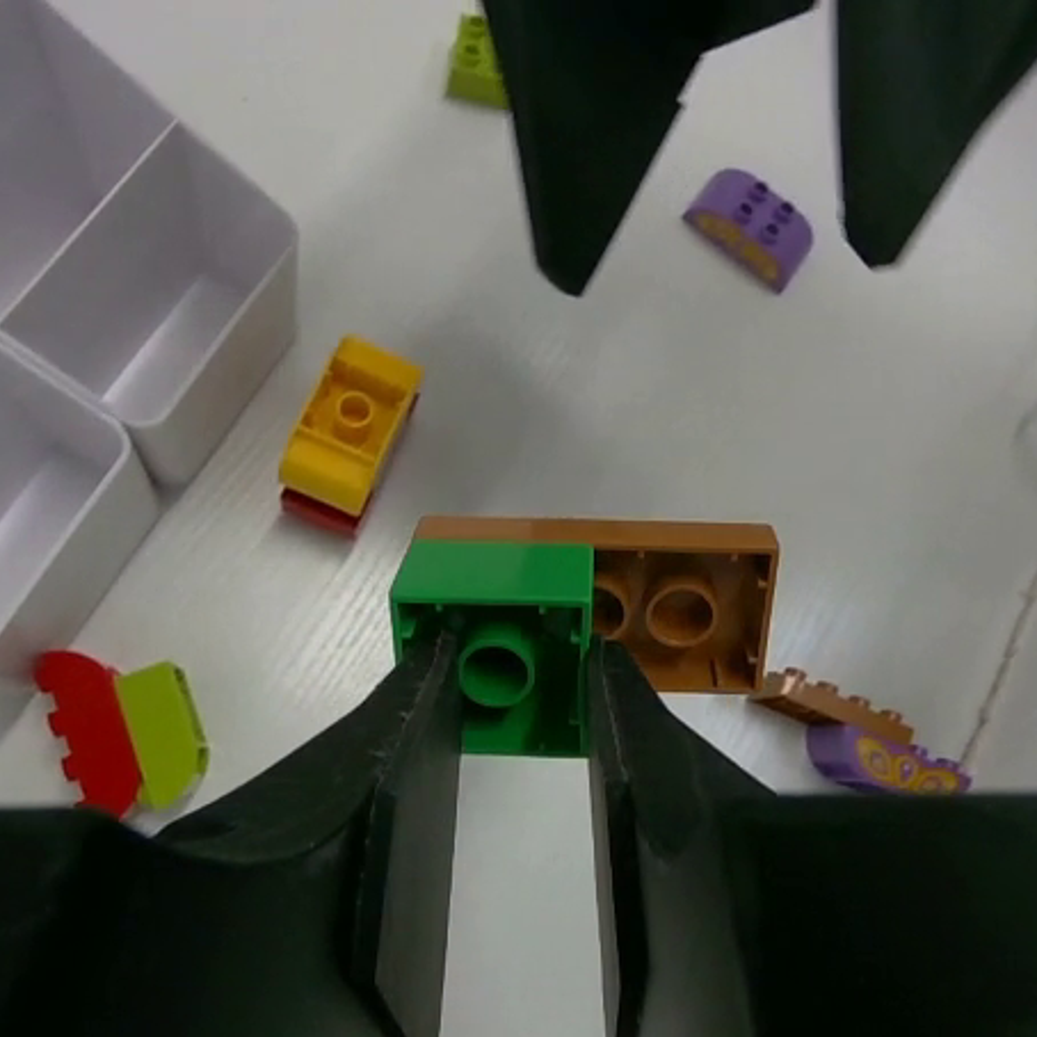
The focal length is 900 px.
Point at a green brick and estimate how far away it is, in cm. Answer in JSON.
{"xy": [515, 599], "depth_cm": 13.6}
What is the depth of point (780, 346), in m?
0.44
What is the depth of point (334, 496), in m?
0.32
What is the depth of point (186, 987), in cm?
4.8
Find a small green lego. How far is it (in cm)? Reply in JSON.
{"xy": [158, 709], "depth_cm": 30.5}
